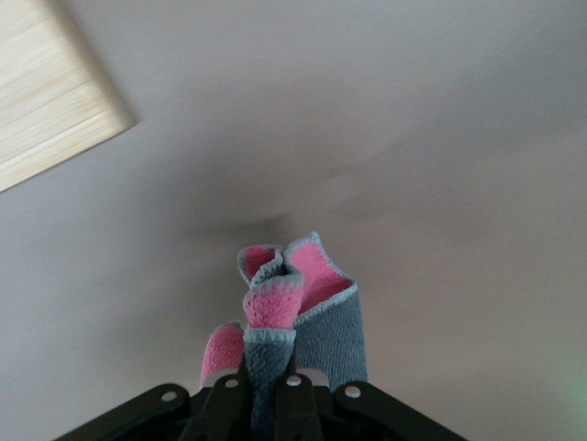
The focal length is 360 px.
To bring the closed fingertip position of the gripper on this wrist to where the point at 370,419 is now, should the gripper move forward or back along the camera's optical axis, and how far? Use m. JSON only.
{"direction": "back", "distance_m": 0.066}

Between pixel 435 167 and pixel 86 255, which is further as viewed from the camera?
pixel 86 255

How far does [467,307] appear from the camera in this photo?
359mm

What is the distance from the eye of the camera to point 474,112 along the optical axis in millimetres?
272

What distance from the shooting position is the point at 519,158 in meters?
0.287

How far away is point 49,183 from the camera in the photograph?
316 mm

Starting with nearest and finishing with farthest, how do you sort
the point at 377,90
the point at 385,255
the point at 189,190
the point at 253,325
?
the point at 253,325 < the point at 377,90 < the point at 189,190 < the point at 385,255

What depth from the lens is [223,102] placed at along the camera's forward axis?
0.278m

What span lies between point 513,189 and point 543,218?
43mm

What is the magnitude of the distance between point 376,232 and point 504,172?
0.384 feet

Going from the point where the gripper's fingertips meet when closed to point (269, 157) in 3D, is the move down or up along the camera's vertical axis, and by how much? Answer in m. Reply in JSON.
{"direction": "up", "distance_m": 0.113}

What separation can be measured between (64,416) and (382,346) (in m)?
0.436

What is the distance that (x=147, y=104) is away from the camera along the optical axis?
0.282 meters

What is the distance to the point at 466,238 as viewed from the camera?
323 mm

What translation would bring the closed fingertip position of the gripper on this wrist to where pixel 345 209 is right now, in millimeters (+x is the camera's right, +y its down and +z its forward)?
(55, -70, 152)

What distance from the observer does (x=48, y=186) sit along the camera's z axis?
1.044ft

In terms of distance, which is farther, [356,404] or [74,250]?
[74,250]

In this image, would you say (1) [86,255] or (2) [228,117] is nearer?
(2) [228,117]

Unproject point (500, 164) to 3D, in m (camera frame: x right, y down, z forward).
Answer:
(0.168, -0.047, 0.290)

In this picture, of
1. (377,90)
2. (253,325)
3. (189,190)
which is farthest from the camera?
(189,190)

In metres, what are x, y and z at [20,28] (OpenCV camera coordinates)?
(-0.191, -0.135, 0.246)

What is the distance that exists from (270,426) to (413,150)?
0.238 metres

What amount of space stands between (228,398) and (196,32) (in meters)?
0.248

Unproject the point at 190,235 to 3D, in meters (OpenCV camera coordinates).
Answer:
(-0.100, 0.013, 0.336)

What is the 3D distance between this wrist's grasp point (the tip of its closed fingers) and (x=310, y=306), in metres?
0.034

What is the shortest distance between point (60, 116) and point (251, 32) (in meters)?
0.161

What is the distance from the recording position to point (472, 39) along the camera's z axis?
0.818 ft
